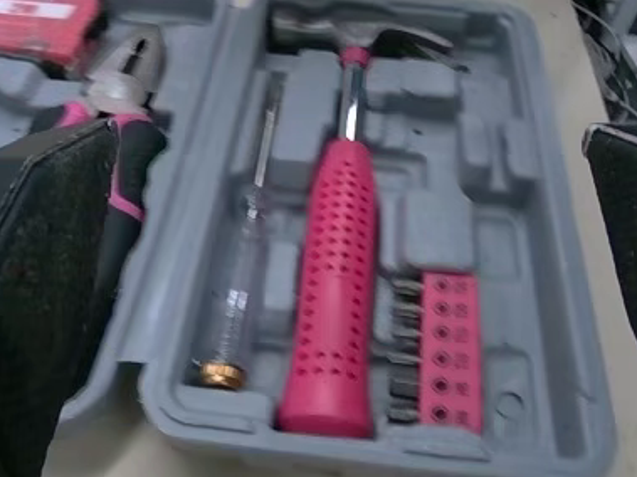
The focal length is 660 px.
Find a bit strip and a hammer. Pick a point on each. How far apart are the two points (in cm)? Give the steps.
Bit strip: pixel (436, 350), depth ≈ 17.6 cm
Hammer: pixel (336, 284), depth ≈ 18.7 cm
Gap in the image plane ≈ 3.1 cm
Depth gap = 18.7 - 17.6 = 1.1 cm
Distance = sqrt(gap in the image plane^2 + depth gap^2) = sqrt(3.1^2 + 1.1^2) = 3.3 cm
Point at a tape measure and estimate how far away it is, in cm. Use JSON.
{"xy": [17, 12], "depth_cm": 25.9}
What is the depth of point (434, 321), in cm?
18.2
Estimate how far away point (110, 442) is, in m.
0.19
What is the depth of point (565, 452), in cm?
16.6
